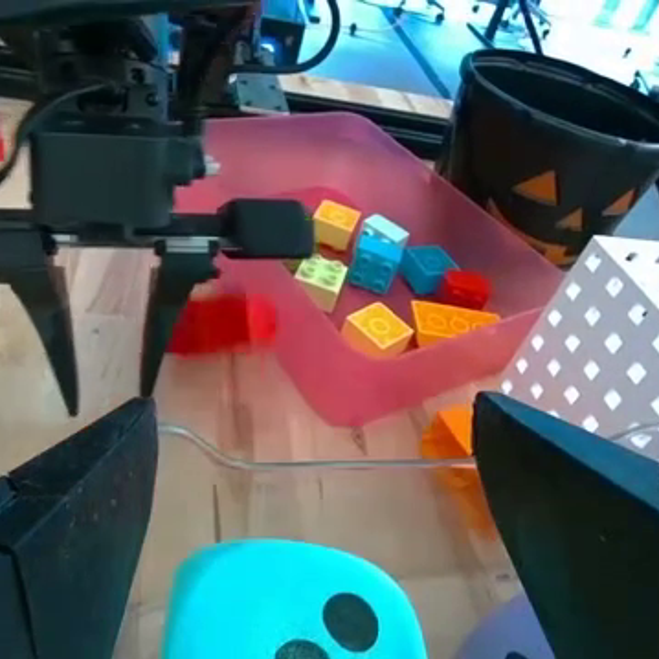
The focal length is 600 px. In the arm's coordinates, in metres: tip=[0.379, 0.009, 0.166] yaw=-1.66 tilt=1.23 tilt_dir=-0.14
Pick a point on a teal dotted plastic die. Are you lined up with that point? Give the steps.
Teal dotted plastic die: at (276, 603)
Spot straight below the gripper: (259, 645)
Gap right in the picture ~ 0.005 m
Gap up in the picture ~ 0.012 m
Picture right, in the arm's axes = (cos(yaw), sin(yaw)) = (cos(-1.66), sin(-1.66)) = (-0.089, -0.996)
Picture up, in the arm's axes = (-sin(yaw), cos(yaw)) = (0.996, -0.089)
Move = gap right * picture right + gap up * picture up = 0.005 * (-0.089, -0.996) + 0.012 * (0.996, -0.089) = (0.012, -0.006) m
Goal = tip + move = (0.379, 0.009) + (0.012, -0.006) = (0.391, 0.003) m
Length of the move = sqrt(0.012**2 + (-0.006)**2) = 0.013 m
Lined up (within 0.02 m)? 0.013 < 0.02, so yes
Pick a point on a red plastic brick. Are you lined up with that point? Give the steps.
Red plastic brick: at (221, 322)
Spot straight below the gripper: (259, 645)
Gap right in the picture ~ -0.020 m
Gap up in the picture ~ 0.205 m
Picture right, in the arm's axes = (cos(yaw), sin(yaw)) = (cos(-1.66), sin(-1.66)) = (-0.089, -0.996)
Picture up, in the arm's axes = (-sin(yaw), cos(yaw)) = (0.996, -0.089)
Move = gap right * picture right + gap up * picture up = -0.020 * (-0.089, -0.996) + 0.205 * (0.996, -0.089) = (0.206, 0.002) m
Goal = tip + move = (0.379, 0.009) + (0.206, 0.002) = (0.585, 0.011) m
Length of the move = sqrt(0.206**2 + 0.002**2) = 0.206 m
Lined up (within 0.02 m)? 0.206 >= 0.02, so no
